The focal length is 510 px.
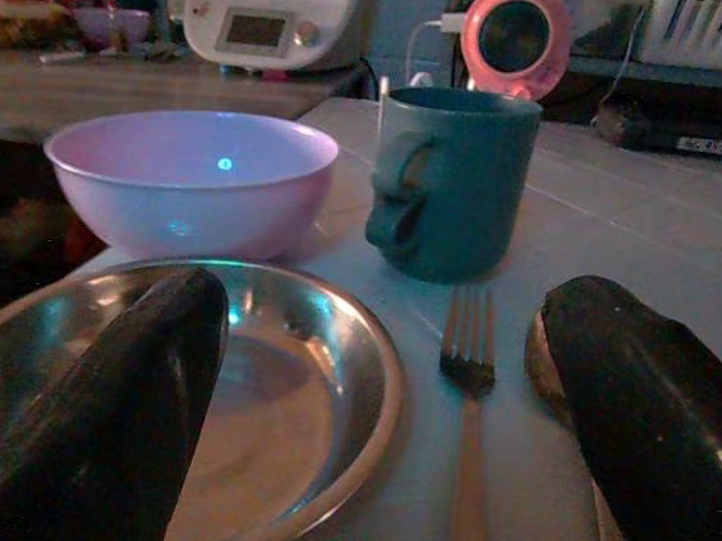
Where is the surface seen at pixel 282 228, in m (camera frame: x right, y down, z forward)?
(-0.036, -0.019, 0.233)

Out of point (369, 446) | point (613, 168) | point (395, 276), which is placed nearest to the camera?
point (369, 446)

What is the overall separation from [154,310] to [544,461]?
5.61 inches

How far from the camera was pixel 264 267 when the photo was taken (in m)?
0.213

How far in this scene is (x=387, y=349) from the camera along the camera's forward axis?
18.0 cm

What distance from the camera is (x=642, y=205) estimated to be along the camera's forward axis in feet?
1.353

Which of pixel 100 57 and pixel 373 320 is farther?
pixel 100 57

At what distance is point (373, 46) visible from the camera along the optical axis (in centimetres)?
93.8

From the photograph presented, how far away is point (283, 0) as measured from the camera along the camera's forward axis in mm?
796

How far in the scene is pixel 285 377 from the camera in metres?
0.192

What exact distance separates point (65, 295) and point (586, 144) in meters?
0.536

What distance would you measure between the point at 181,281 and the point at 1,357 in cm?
11.4

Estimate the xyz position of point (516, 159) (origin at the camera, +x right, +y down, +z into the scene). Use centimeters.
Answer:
(7.1, -5.1, 23.8)

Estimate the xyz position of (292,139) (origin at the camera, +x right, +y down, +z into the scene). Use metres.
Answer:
(-0.042, -0.081, 0.316)

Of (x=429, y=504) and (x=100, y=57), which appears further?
(x=100, y=57)

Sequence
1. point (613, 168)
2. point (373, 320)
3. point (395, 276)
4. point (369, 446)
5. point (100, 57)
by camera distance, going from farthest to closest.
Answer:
point (100, 57), point (613, 168), point (395, 276), point (373, 320), point (369, 446)

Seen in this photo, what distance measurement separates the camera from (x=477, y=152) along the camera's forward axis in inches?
8.95

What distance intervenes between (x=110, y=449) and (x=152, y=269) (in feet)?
0.523

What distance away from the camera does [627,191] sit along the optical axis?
0.439m

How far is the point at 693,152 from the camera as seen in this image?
22.33 inches

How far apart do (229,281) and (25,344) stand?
75mm

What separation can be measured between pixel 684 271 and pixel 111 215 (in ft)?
1.041

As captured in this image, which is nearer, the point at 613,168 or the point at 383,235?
the point at 383,235
